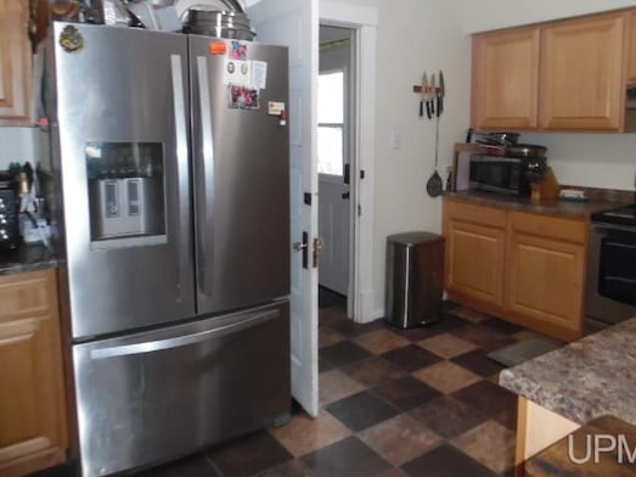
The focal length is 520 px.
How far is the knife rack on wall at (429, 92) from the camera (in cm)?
388.3
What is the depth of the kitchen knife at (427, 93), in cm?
385.1
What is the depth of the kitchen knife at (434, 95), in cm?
388.5
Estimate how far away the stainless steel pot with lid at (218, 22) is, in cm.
215.8
